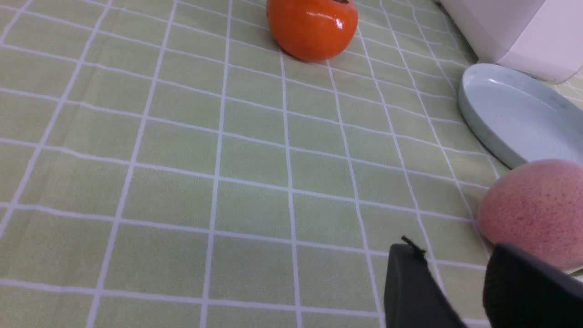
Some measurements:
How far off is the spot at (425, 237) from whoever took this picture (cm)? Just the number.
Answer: 20.8
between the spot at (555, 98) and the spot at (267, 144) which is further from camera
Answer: spot at (555, 98)
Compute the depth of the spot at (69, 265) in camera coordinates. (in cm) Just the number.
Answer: 14.3
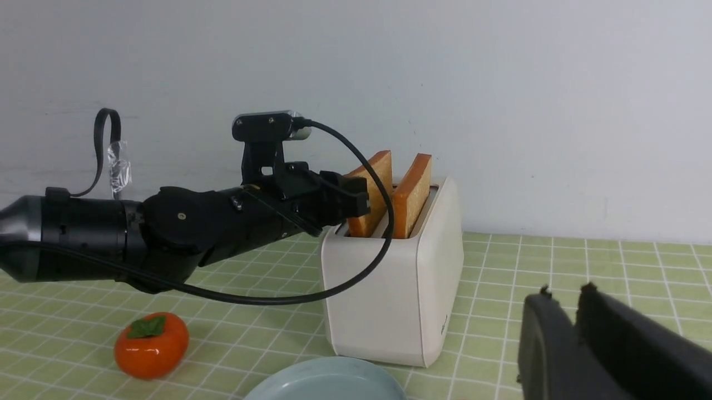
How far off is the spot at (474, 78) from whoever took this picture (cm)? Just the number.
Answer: 77.9
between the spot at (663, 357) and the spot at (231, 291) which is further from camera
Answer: spot at (231, 291)
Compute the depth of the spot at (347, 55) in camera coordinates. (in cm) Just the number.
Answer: 83.3
